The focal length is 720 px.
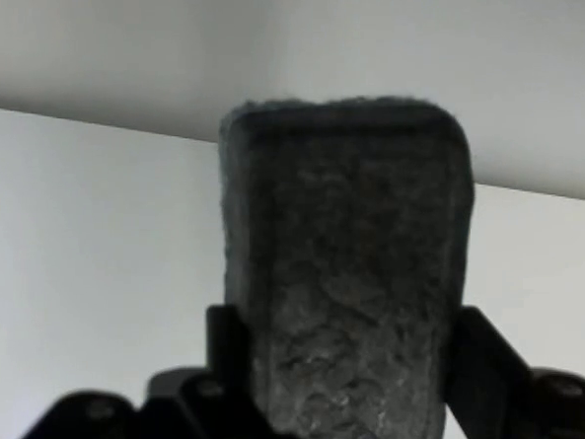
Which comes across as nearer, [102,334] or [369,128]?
[369,128]

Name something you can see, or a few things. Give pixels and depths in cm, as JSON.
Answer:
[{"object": "dark duster", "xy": [349, 309], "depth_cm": 15.4}]

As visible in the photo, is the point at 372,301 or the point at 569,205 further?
the point at 569,205

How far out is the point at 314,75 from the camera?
0.49 m

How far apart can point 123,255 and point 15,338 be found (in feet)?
0.23

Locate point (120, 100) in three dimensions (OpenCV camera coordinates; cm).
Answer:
(-10.4, -7.2, 43.2)

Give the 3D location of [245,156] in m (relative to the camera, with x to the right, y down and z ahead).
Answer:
(-0.010, -0.013, 0.146)

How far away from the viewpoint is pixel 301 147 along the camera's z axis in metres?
0.15

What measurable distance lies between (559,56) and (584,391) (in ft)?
1.60

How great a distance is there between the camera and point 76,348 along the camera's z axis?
1.081ft

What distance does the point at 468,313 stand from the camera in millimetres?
162

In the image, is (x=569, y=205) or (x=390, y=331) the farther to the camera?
(x=569, y=205)

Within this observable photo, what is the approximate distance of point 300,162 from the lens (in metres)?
0.15

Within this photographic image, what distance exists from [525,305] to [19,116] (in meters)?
0.30

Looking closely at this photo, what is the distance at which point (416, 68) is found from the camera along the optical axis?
52.0cm

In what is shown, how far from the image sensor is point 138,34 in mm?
467

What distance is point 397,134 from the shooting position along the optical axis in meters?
0.15
